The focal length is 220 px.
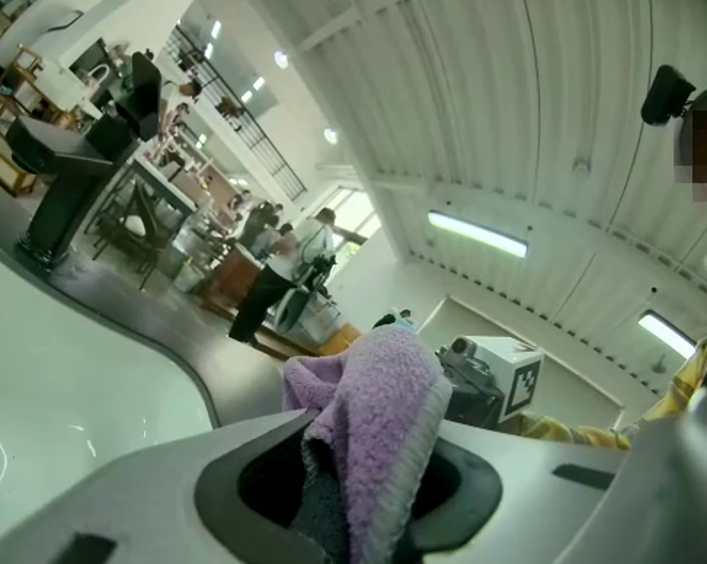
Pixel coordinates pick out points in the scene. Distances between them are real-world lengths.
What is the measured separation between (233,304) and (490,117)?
3.171 m

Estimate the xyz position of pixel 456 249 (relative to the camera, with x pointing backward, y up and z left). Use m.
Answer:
(-3.375, 0.534, -1.631)

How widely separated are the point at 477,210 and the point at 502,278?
1.245 metres

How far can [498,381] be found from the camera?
7.19 inches

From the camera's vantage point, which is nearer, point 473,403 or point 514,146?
point 473,403

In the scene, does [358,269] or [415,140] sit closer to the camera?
[415,140]

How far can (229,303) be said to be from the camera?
7.642 ft

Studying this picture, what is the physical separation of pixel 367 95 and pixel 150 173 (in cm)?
228.2

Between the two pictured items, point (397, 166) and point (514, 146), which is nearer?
point (514, 146)

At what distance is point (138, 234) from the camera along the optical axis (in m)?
1.122

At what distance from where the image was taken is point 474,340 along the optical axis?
0.235m

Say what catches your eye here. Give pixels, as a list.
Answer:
- cloth [377,378]

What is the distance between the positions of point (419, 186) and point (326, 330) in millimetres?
2826

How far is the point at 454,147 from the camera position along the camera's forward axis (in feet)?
6.489

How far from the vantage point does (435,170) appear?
2.410 meters

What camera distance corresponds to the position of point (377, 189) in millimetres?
3229

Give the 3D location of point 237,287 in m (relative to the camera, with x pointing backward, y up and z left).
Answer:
(-2.223, -0.043, 1.260)

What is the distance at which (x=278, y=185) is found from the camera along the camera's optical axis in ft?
18.909
